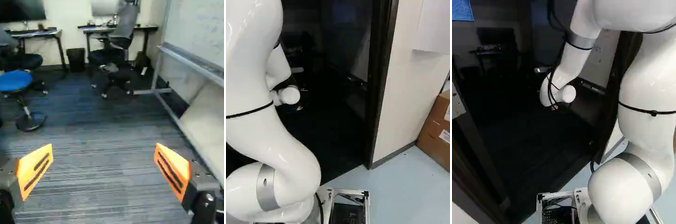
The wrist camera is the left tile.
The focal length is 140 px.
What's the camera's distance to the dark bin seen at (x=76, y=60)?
~2782mm
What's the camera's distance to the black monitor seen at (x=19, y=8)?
~2178mm
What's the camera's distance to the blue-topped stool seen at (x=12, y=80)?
~1169mm
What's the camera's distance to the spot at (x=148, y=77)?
~2607mm
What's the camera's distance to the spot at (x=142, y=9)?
~2661mm
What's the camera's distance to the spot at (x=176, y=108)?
~1748mm
